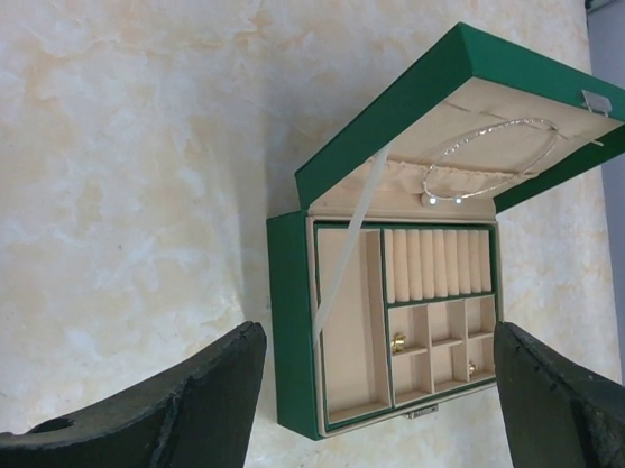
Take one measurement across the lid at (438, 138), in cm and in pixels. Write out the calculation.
Real size: about 20.3 cm
Endpoints: (300, 206), (577, 71)
Size in the image = sqrt((577 - 300)^2 + (206 - 71)^2) = 308 px
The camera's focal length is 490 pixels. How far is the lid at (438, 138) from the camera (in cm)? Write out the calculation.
Distance from the camera = focal length * real size / size in the image = 490 * 20.3 / 308 = 32.3 cm
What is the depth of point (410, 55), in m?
0.510
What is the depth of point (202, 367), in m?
0.103
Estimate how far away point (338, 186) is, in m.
0.360
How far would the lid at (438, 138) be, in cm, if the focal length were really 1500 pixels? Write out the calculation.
Distance from the camera = focal length * real size / size in the image = 1500 * 20.3 / 308 = 98.9 cm
